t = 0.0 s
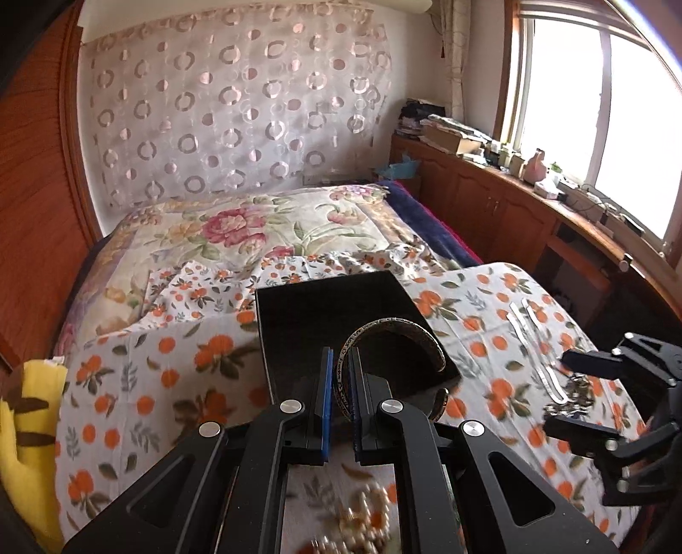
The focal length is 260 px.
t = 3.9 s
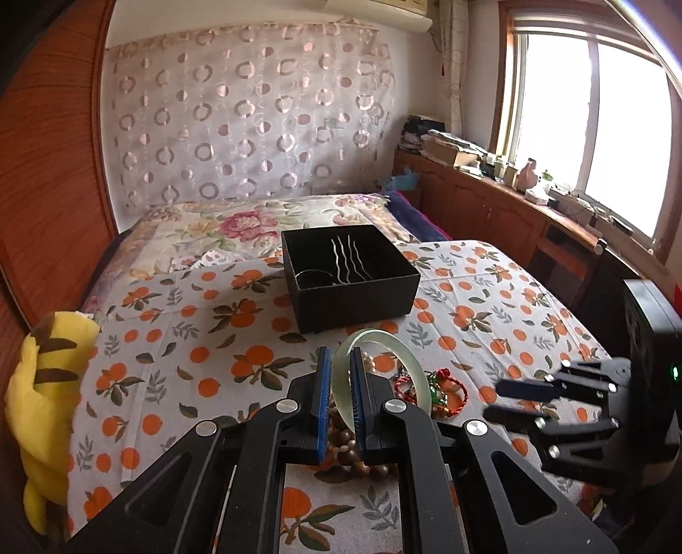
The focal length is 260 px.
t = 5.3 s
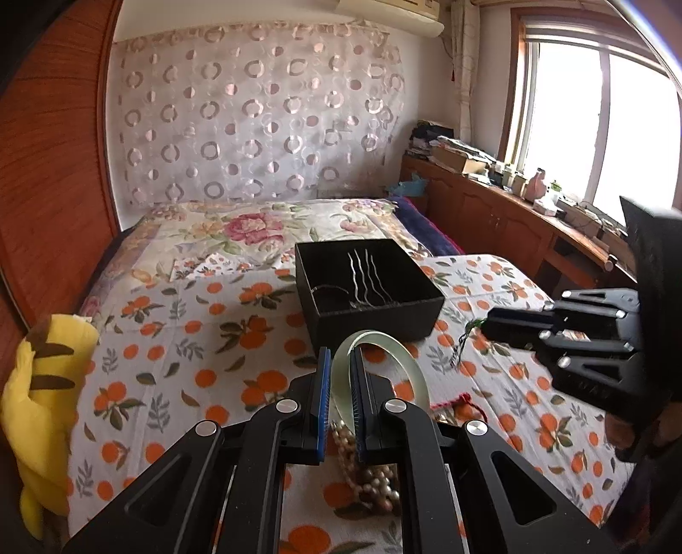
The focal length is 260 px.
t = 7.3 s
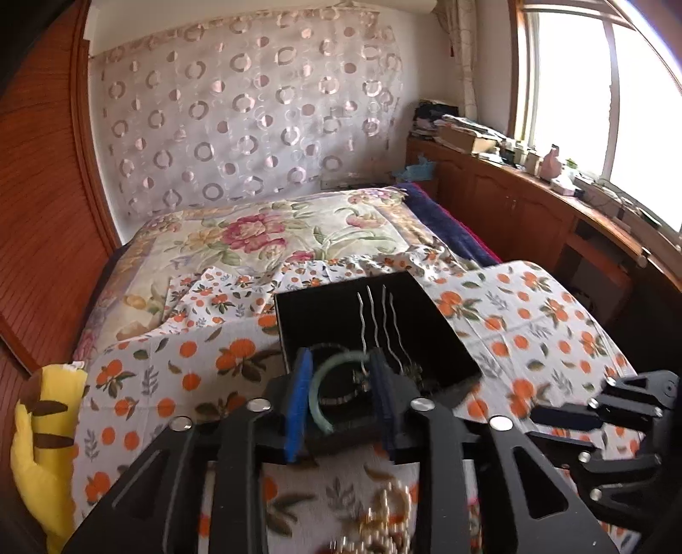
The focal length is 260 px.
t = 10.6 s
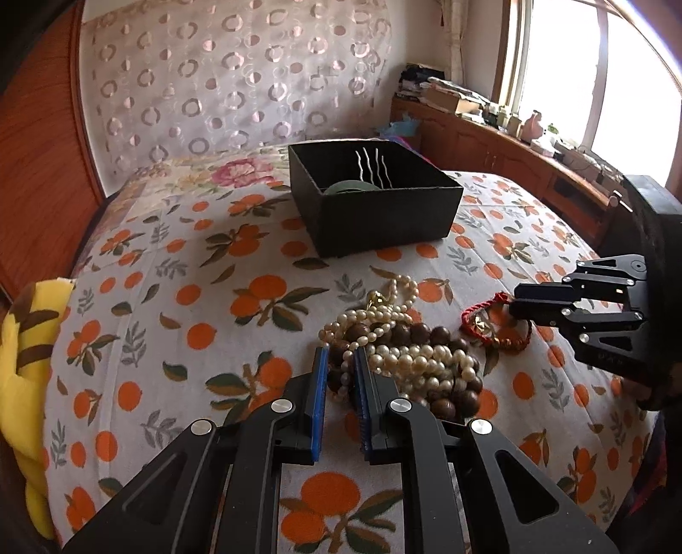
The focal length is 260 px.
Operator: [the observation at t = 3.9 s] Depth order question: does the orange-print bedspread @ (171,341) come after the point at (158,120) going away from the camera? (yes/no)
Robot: No
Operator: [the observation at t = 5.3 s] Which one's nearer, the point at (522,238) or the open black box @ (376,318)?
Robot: The open black box @ (376,318)
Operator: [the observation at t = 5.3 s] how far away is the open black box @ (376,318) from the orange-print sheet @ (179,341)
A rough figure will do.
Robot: 203 mm
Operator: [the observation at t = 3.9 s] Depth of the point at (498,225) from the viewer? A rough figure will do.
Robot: 1302 mm
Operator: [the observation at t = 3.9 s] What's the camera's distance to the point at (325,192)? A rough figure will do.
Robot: 2144 mm
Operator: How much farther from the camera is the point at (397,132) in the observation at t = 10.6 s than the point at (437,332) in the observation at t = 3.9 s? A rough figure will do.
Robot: 1315 mm
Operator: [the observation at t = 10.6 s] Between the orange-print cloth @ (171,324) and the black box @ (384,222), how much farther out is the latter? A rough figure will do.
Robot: 42 mm
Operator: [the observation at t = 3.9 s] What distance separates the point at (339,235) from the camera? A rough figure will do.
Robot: 344 mm
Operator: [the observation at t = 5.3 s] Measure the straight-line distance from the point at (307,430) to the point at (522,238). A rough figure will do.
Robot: 1529 mm
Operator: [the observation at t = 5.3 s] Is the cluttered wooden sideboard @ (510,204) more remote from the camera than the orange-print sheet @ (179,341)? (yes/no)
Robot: Yes
